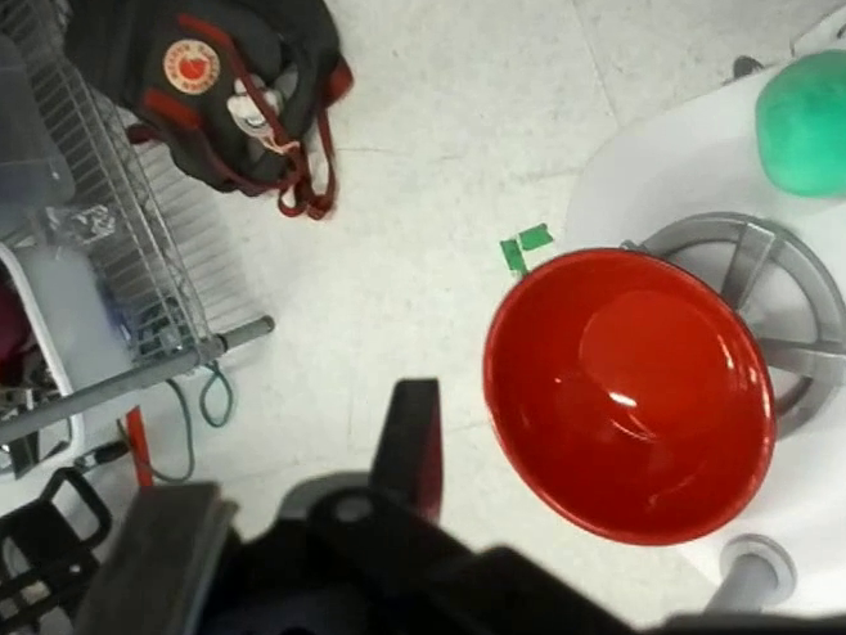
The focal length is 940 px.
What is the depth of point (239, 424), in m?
1.56
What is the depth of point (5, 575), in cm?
147.3
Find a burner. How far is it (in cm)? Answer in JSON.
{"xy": [734, 251], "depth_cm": 53.4}
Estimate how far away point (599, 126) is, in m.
1.08
